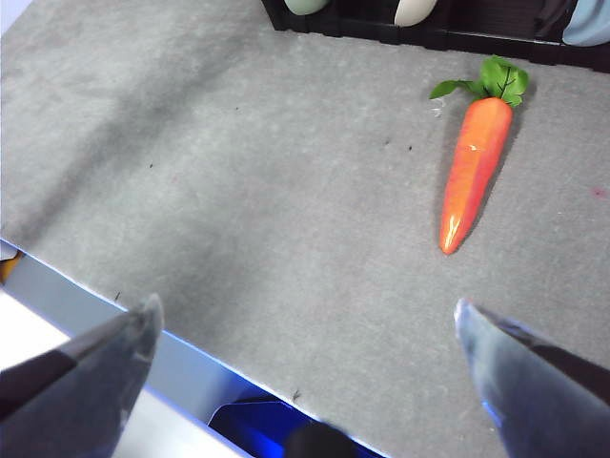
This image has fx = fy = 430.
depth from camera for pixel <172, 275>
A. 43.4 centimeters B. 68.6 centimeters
A.
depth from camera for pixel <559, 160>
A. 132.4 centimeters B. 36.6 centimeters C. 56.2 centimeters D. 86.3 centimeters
B.
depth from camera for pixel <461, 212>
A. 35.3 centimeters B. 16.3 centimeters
A.
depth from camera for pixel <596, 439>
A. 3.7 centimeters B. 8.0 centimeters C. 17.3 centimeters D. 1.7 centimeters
B.
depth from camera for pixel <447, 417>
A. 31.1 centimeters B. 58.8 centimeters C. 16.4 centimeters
A.
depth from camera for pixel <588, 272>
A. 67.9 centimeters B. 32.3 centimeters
B.
